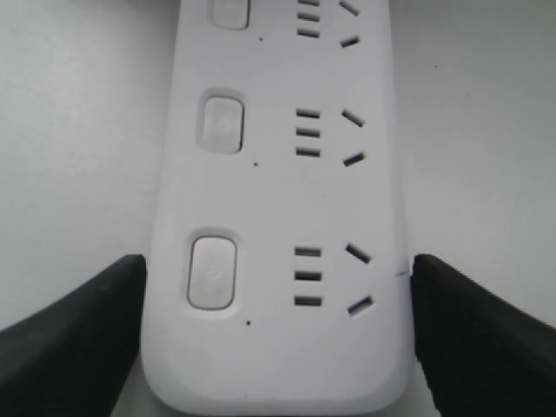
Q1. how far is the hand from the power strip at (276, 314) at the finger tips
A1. ~0.5 in

